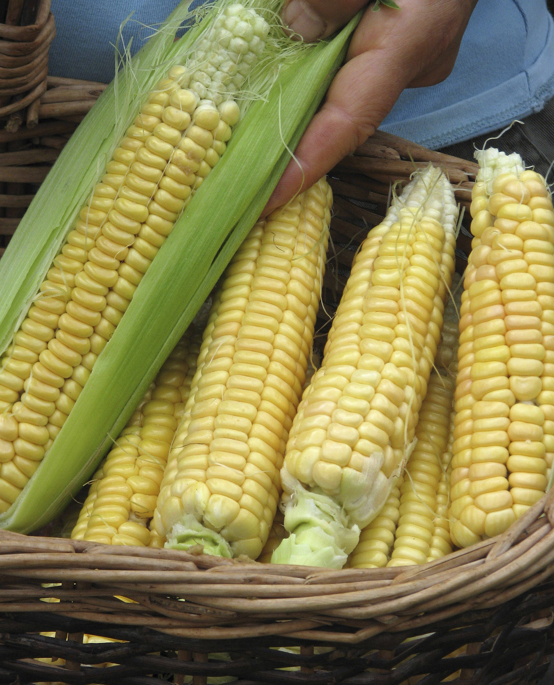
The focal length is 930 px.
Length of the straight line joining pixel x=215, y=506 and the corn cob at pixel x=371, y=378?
8.5 cm.

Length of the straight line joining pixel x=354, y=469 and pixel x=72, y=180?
20.5 cm.

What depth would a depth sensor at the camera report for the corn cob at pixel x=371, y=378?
39.7 cm.

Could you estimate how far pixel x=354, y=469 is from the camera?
37.9 cm.

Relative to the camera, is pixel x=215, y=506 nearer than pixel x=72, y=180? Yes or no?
Yes.

